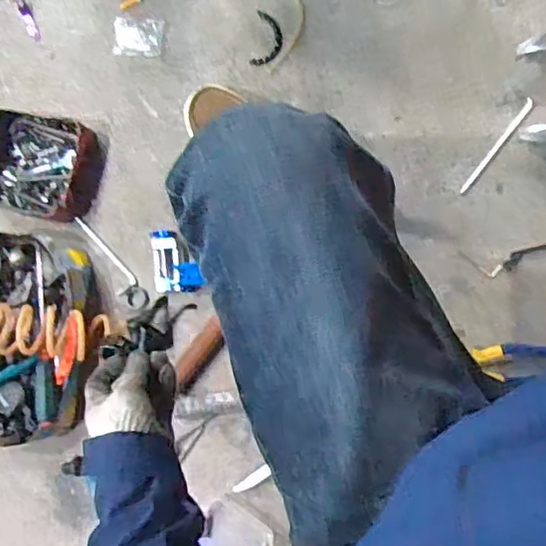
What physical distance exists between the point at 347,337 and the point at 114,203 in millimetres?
634

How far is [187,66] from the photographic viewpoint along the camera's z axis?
35.68 inches

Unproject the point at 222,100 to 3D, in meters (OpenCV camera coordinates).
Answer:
(-0.071, -0.241, 0.839)

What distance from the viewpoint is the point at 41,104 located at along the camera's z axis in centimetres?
92.9

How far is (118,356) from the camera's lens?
2.211 feet

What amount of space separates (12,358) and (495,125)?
75.0 centimetres

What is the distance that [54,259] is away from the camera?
90.6cm

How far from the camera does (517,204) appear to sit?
0.832 metres

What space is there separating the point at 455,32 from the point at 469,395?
59.3 cm

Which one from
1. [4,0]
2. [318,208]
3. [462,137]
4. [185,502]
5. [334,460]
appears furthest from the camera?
[4,0]

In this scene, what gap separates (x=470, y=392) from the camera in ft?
1.515

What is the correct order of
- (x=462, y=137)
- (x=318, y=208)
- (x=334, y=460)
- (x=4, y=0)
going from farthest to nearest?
(x=4, y=0), (x=462, y=137), (x=334, y=460), (x=318, y=208)

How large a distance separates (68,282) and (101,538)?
47.2 centimetres

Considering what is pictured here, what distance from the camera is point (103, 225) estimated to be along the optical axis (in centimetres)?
91.4

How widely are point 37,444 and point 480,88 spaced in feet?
2.681

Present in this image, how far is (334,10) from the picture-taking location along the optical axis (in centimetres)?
87.7

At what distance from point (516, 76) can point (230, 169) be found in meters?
0.630

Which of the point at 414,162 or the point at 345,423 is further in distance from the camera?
the point at 414,162

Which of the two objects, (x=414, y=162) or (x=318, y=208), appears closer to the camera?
(x=318, y=208)

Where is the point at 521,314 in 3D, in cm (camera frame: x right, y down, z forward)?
(33.7, 5.6, 83.1)

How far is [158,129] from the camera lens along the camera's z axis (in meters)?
0.904

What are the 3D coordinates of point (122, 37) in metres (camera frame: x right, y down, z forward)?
(-0.232, -0.364, 0.918)

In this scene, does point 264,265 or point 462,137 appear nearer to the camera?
point 264,265
